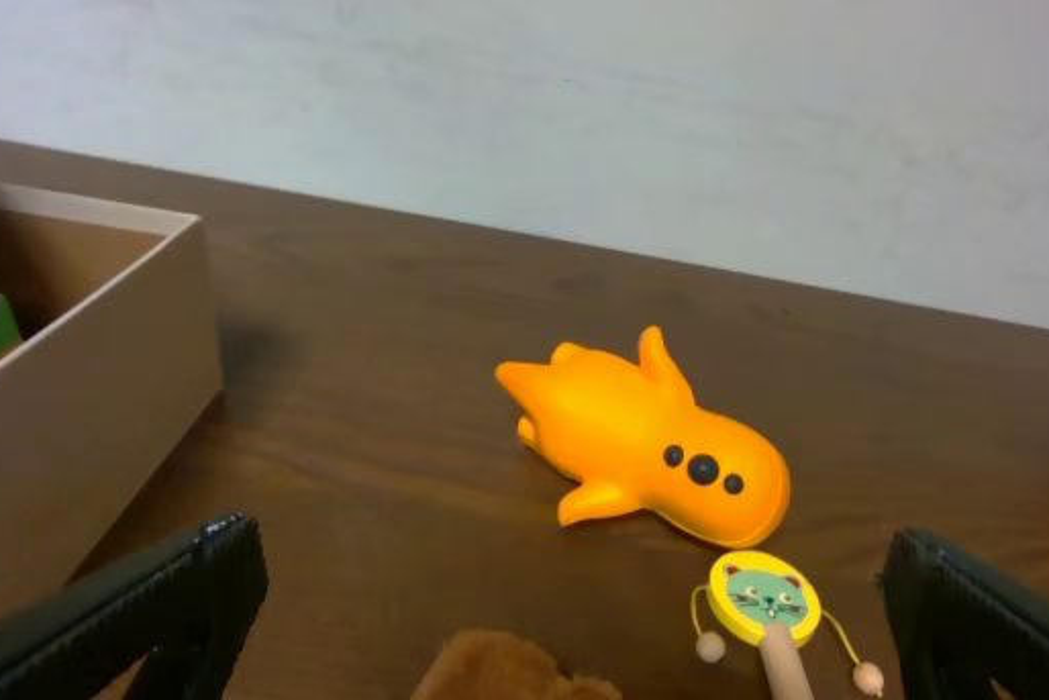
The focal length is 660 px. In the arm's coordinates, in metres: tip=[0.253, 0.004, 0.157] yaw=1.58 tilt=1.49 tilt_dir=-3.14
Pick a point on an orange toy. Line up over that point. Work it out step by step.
Orange toy: pixel (658, 454)
Where the gripper would land: below the picture
Error right in the picture ~ 0.053 m
Error up in the picture ~ 0.172 m
Picture right, in the arm's axes = (cos(yaw), sin(yaw)) = (cos(1.58), sin(1.58)) = (-0.009, 1.000)
Picture up, in the arm's axes = (-sin(yaw), cos(yaw)) = (-1.000, -0.009)
Move = error right * picture right + error up * picture up = 0.053 * (-0.009, 1.000) + 0.172 * (-1.000, -0.009) = (-0.172, 0.051) m
Target = tip + move = (0.253, 0.004) + (-0.172, 0.051) = (0.081, 0.055) m
Distance to move = sqrt((-0.172)**2 + 0.051**2) = 0.179 m
Lined up before the move (within 0.02 m)? 0.179 >= 0.02, so no
